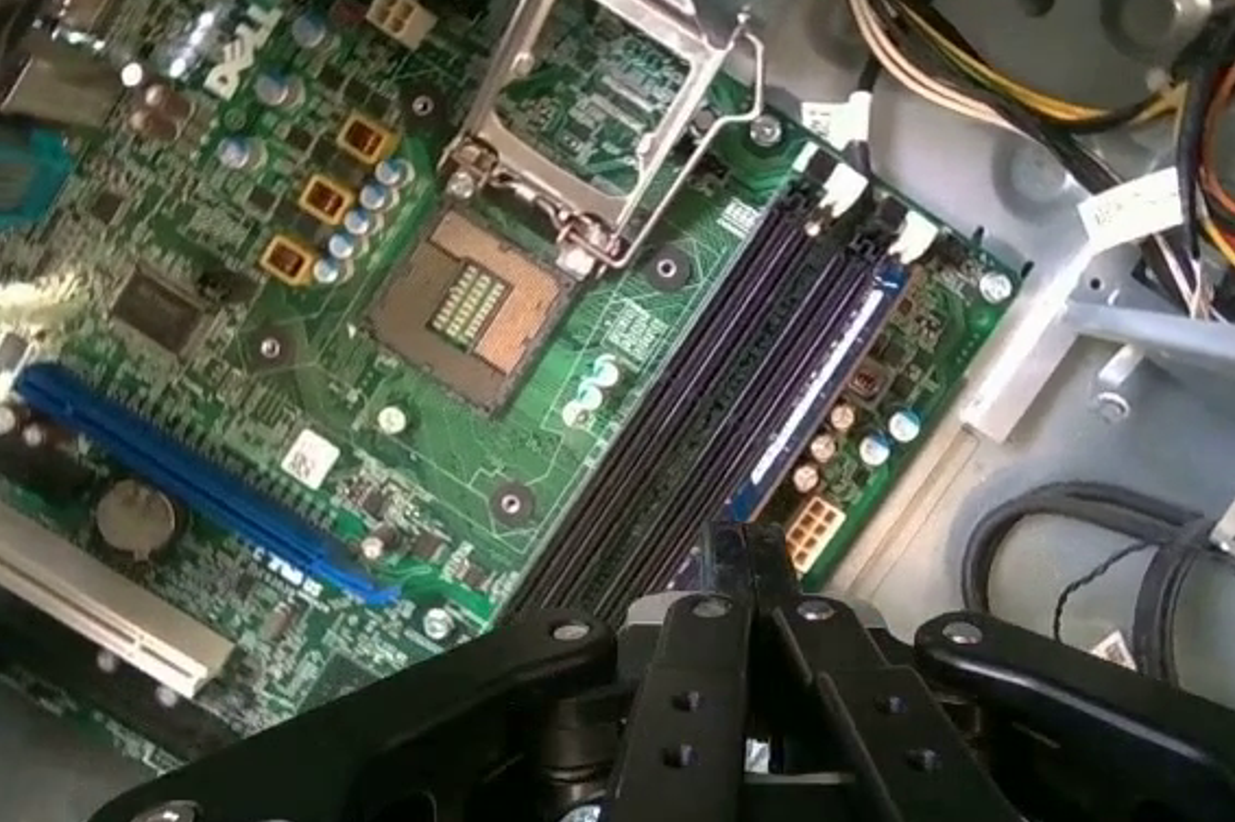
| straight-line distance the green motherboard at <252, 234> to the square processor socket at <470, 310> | 2.3 inches. |
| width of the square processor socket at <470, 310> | 1.6 inches. |
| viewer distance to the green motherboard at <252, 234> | 8.7 inches. |
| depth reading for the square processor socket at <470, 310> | 8.8 inches. |
